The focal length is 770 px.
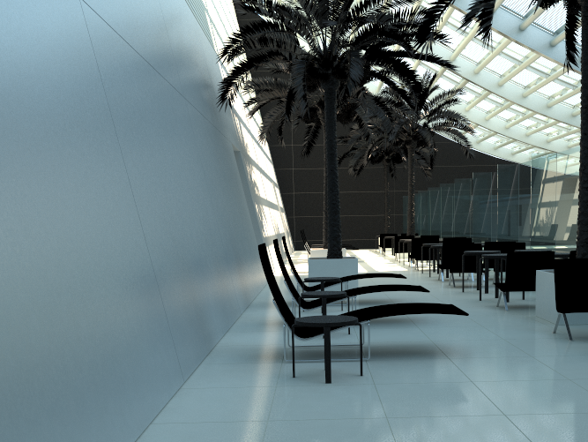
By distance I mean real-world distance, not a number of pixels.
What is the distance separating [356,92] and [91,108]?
1274 cm

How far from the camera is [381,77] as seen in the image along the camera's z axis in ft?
54.6

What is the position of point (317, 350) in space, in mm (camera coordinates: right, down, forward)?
(252, 1379, 8099)

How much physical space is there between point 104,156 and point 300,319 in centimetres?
211

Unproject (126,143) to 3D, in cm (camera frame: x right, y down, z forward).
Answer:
(-144, -66, 687)

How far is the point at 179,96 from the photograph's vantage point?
36.4 ft

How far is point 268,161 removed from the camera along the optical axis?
117 ft

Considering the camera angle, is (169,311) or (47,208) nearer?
(47,208)

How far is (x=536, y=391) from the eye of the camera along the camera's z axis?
19.2 ft

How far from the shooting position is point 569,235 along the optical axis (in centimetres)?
1437

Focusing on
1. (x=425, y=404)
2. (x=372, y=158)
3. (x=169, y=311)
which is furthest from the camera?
(x=372, y=158)

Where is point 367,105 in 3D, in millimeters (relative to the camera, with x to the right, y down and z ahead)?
(1989, -3081, 21248)

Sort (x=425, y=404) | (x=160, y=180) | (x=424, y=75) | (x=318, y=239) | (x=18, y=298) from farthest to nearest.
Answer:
(x=318, y=239) → (x=424, y=75) → (x=160, y=180) → (x=425, y=404) → (x=18, y=298)

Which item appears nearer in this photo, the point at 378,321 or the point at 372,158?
the point at 378,321

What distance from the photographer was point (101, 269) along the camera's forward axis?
5.08 meters

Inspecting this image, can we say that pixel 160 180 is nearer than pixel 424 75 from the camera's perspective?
Yes

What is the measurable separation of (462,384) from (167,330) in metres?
2.51

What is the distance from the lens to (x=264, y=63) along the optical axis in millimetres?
16490

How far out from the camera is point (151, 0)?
10819 millimetres

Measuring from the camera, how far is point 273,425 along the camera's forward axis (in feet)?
16.6

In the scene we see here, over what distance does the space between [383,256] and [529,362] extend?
954 inches

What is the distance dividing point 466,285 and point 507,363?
914 cm

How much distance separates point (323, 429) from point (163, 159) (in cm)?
440
